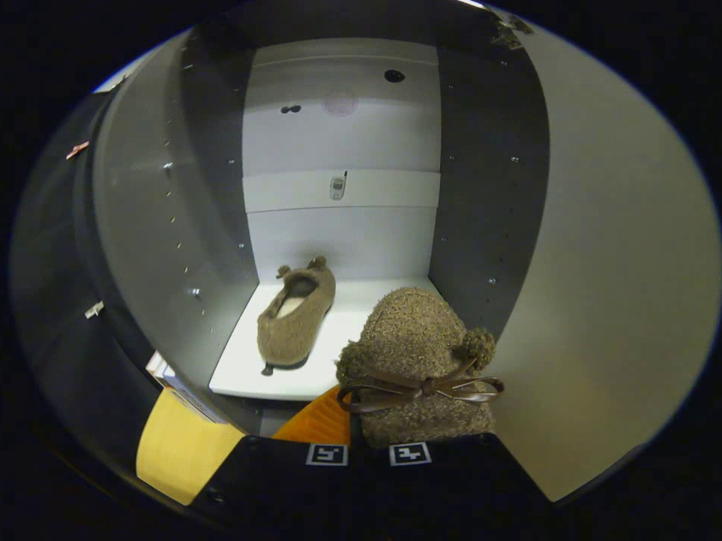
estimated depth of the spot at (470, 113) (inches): 9.6
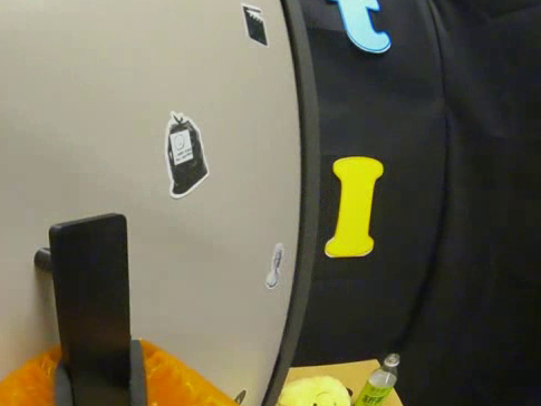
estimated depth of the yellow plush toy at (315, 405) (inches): 20.7
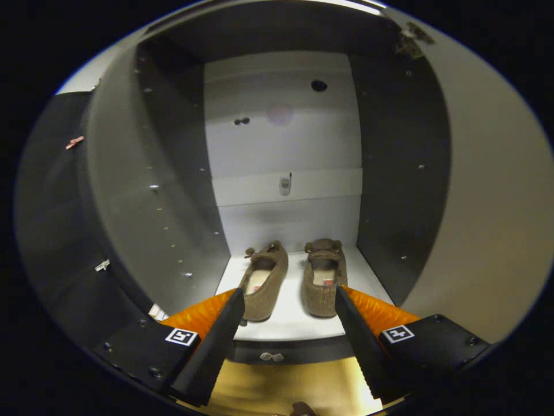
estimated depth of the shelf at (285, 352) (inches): 8.2
